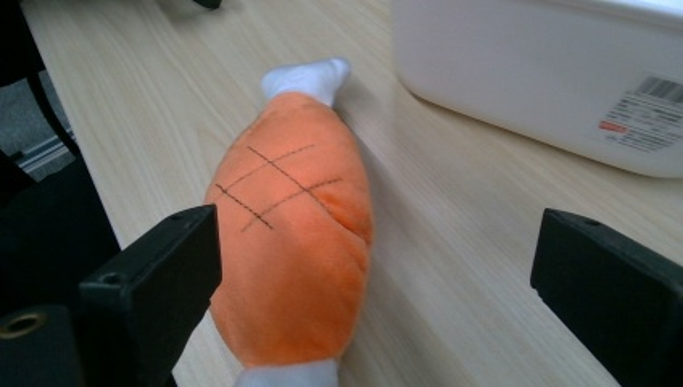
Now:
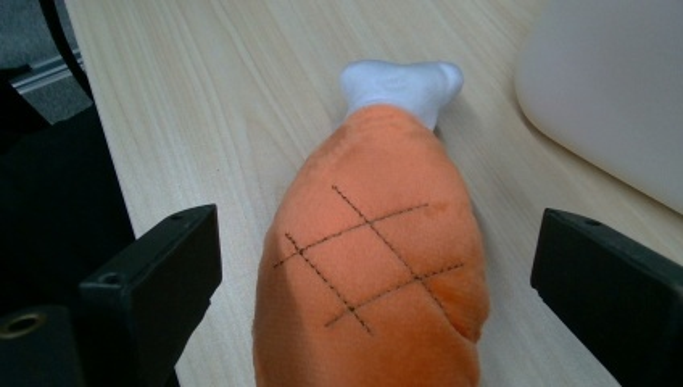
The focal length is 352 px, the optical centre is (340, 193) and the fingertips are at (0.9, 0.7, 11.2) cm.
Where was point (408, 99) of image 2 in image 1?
[306, 85]
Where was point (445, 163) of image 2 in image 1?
[331, 120]
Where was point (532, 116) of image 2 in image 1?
[414, 89]
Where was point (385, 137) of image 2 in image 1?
[285, 110]
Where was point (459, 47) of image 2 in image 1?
[359, 51]
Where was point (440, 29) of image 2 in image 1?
[342, 40]
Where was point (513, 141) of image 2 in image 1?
[405, 110]
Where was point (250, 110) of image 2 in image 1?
[199, 123]
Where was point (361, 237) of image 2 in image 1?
[265, 172]
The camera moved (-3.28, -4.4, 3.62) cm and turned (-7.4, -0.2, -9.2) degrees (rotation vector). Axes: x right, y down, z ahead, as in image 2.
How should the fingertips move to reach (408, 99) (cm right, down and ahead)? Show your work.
Match in image 1: (306, 85)
Lens distortion: small
With the camera's turn undone = (306, 85) rotated by (7.4, 0.2, 9.2) degrees = (328, 29)
Shift in x = 328 - 408 = -80 px
Pixels from centre = 328 - 340 = -12 px
Depth = (focal length * move right - pixels from centre * move ahead) / shift = (352 * (-3.28) - (-12) * 3.62) / (-80) = (-1154.56 - (-43.44)) / (-80) = -1111.12 / (-80) = 13.9 cm
Right of the camera = (x - centre x) * depth / focal length = (408 - 340) * 13.9 / 352 = 2.7 cm
Down from the camera = (y - centre y) * depth / focal length = (99 - 193) * 13.9 / 352 = -3.7 cm
Offset = (right, down, depth) - fingertips = (2.7, -3.7, 13.9) - (0.9, 0.7, 11.2) = (1.8, -4.4, 2.7) cm
Is that point where the fingertips would close? no
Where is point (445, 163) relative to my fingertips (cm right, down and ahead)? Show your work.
Match in image 1: (331, 120)
Lens distortion: small
With the camera's turn undone = (331, 120) rotated by (7.4, 0.2, 9.2) degrees = (348, 71)
Shift in x = 348 - 445 = -97 px
Pixels from centre = 348 - 340 = 8 px
Depth = (focal length * move right - pixels from centre * move ahead) / shift = (352 * (-3.28) - 8 * 3.62) / (-97) = (-1154.56 - 28.96) / (-97) = -1183.52 / (-97) = 12.2 cm
Right of the camera = (x - centre x) * depth / focal length = (445 - 340) * 12.2 / 352 = 3.6 cm
Down from the camera = (y - centre y) * depth / focal length = (163 - 193) * 12.2 / 352 = -1.0 cm
Offset = (right, down, depth) - fingertips = (3.6, -1.0, 12.2) - (0.9, 0.7, 11.2) = (2.7, -1.7, 1.0) cm
Is that point where the fingertips would close? maybe
